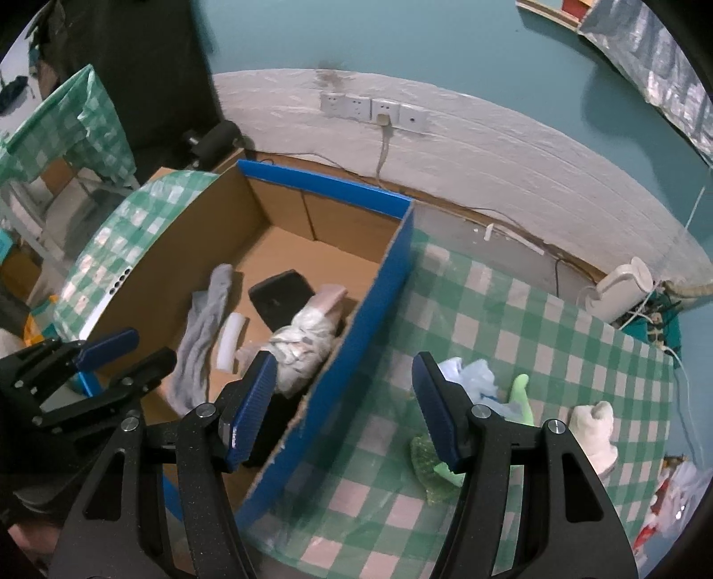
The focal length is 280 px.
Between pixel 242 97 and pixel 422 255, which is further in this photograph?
pixel 242 97

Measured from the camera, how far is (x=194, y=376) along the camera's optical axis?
0.26 metres

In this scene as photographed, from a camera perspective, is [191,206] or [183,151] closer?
[191,206]

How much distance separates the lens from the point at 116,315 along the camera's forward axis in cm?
21.3

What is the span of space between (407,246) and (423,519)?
275mm

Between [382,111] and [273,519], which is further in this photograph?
[382,111]

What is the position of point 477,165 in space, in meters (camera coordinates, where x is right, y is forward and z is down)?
(0.389, 0.683, -0.363)

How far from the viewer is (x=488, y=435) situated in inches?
2.44

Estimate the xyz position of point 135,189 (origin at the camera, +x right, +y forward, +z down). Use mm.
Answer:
(-627, 610, -296)

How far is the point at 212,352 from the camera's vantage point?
28.7 cm

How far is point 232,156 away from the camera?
92.3 centimetres

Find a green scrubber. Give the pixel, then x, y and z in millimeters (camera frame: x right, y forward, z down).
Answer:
(428, 463), at (81, 218, 169)

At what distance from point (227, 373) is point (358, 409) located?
147 millimetres

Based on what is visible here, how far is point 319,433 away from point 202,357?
15.3 centimetres

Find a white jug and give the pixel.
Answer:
(624, 289)

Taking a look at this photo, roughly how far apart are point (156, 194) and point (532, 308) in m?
0.67

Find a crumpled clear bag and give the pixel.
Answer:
(473, 379)

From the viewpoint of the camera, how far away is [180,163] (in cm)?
87.3

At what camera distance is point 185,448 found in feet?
0.19

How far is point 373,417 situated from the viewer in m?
0.24
